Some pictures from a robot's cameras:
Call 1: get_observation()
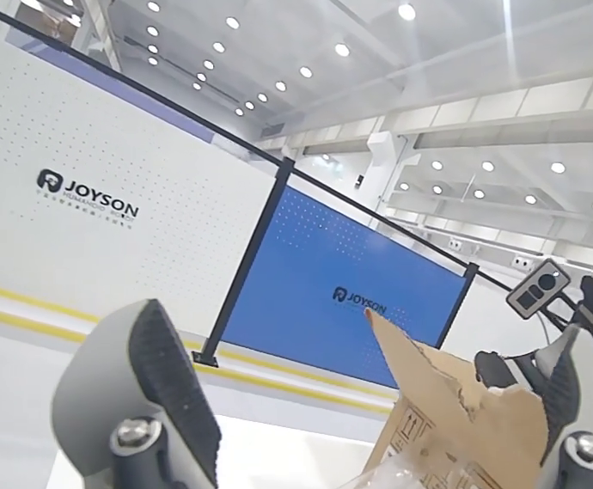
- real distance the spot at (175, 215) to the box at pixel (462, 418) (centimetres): 201
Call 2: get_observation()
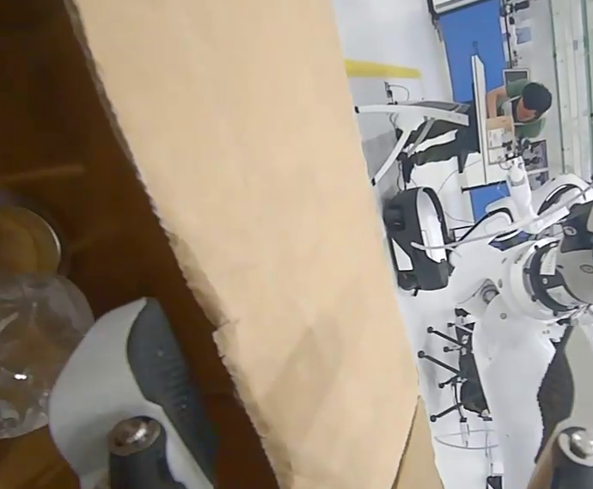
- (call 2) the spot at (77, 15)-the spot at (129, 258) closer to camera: spot at (77, 15)
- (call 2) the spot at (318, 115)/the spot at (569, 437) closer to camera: spot at (569, 437)
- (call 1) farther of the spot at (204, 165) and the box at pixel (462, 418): spot at (204, 165)
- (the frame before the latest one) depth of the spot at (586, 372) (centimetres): 9
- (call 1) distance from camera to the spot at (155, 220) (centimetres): 213
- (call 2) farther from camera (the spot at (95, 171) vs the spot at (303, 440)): spot at (95, 171)
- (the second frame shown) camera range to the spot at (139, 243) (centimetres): 25
